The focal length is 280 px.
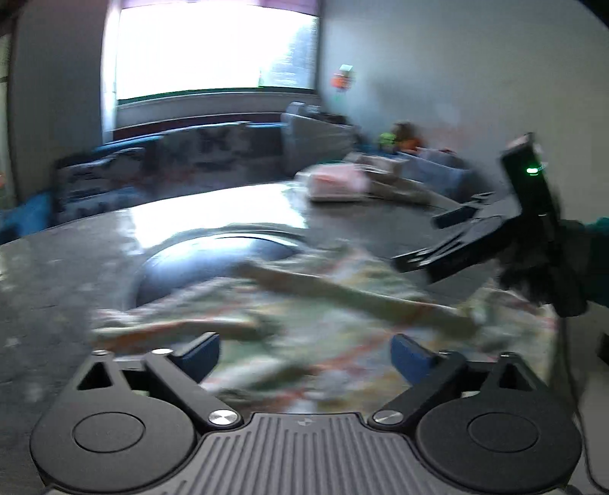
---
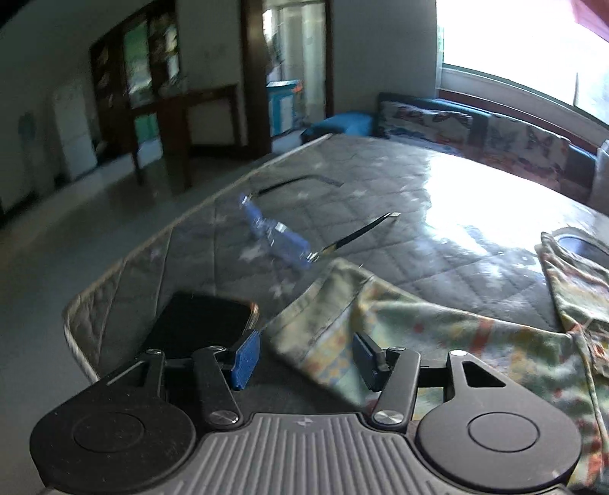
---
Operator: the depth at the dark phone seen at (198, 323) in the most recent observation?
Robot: About 18.9 cm
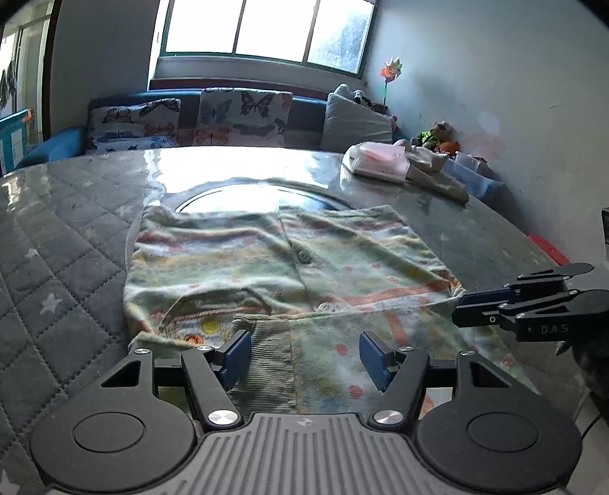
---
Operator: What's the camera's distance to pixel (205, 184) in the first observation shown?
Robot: About 165.9 cm
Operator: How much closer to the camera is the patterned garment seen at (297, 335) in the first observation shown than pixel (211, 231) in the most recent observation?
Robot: 4.1 cm
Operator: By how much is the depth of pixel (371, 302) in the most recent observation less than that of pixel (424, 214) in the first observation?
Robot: 29.3 cm
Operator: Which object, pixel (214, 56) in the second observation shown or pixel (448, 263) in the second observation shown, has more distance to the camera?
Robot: Pixel (214, 56) in the second observation shown
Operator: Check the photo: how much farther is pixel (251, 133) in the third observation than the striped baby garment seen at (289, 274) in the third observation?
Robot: About 139.6 cm
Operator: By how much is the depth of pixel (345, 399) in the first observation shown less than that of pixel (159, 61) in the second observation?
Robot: 214.2 cm
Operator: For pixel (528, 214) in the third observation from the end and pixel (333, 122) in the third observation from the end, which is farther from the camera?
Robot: Pixel (333, 122) in the third observation from the end
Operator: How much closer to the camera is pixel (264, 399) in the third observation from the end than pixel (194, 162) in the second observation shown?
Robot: 250.1 cm
